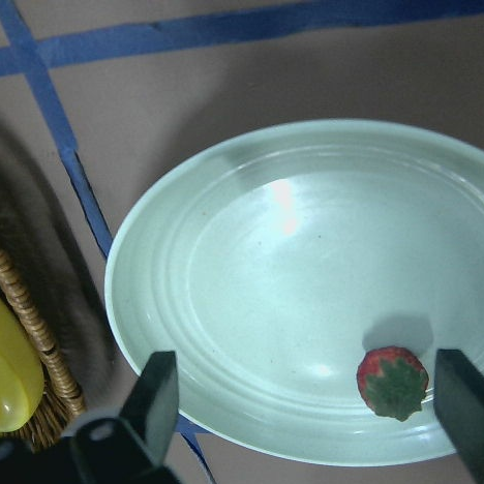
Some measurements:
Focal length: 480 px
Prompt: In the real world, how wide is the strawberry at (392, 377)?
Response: 3.0 cm

